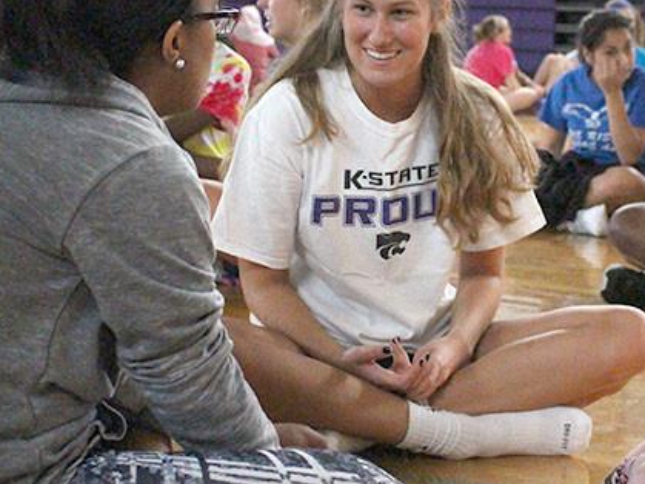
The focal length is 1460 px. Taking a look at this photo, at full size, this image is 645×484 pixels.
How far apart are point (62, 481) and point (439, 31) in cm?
133

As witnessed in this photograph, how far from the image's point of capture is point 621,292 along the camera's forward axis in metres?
4.36

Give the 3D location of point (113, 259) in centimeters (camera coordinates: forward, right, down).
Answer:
(168, -24, 2)

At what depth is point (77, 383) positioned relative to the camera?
177 cm

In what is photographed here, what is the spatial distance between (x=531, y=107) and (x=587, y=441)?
8.70m

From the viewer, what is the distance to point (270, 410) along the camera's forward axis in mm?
2687

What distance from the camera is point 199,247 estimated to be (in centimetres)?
175

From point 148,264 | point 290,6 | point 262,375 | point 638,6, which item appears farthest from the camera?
point 638,6

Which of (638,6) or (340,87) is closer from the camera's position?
(340,87)

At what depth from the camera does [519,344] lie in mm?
2823

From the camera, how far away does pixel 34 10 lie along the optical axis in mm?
1710

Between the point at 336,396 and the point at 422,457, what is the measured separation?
0.28 meters

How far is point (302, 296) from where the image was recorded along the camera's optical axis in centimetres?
288

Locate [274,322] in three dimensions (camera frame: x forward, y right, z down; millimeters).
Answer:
(2770, -88, 151)

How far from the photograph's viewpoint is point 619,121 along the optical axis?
5484 mm

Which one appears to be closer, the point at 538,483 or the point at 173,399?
the point at 173,399

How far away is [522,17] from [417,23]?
11.5m

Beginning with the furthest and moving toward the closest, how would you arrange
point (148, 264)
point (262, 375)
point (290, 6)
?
point (290, 6) → point (262, 375) → point (148, 264)

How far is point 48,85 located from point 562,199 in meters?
4.34

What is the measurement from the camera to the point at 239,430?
6.25 feet

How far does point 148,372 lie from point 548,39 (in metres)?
12.5

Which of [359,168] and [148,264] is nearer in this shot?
[148,264]

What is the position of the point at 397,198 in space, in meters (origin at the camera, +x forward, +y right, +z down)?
(2.80, 0.14, -0.08)
